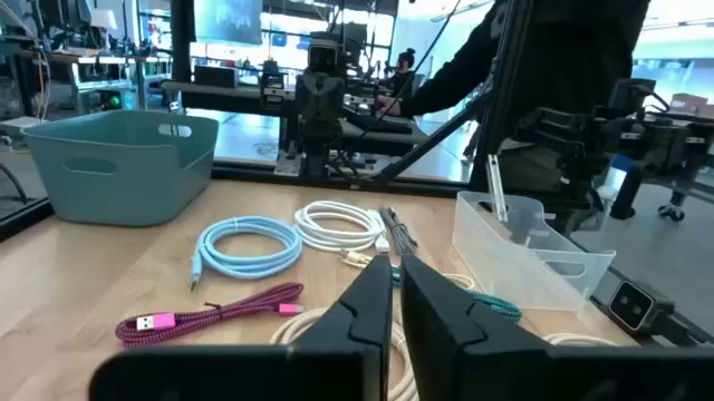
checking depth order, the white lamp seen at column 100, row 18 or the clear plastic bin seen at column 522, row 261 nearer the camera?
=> The clear plastic bin
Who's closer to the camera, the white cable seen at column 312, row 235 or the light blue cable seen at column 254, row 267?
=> The light blue cable
